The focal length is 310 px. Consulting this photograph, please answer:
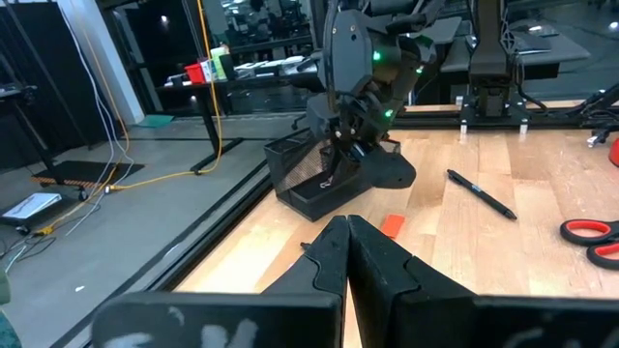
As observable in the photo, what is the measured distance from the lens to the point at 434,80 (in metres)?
0.96

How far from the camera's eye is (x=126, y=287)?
64.33 inches

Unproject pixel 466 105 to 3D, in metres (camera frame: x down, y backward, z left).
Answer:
(-0.157, -0.687, -0.341)

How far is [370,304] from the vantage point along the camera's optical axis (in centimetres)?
7.7

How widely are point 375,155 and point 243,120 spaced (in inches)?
150.34

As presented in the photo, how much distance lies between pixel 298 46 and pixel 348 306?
338.3 centimetres

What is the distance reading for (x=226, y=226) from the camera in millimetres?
474

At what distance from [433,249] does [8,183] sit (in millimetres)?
4288

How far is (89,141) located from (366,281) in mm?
4739

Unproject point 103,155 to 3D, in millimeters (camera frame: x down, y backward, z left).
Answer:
(-258, -3685, 2475)

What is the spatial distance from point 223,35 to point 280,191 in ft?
12.12

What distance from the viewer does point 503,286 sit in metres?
0.31

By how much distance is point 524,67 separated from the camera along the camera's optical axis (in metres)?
0.83

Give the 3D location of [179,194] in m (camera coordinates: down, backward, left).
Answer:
(0.142, -2.467, 1.050)

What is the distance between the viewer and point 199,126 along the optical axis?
4110 millimetres

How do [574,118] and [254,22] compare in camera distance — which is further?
[254,22]

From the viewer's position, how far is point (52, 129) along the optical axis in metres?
3.66

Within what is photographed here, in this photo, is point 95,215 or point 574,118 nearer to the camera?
point 574,118

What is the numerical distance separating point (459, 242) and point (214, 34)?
395.2cm

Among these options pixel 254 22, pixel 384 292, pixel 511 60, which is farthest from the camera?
pixel 254 22

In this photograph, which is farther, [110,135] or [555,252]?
[110,135]

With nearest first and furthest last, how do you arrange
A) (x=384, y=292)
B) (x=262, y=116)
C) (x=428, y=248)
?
(x=384, y=292) → (x=428, y=248) → (x=262, y=116)

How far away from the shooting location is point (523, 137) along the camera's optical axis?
1.919 ft
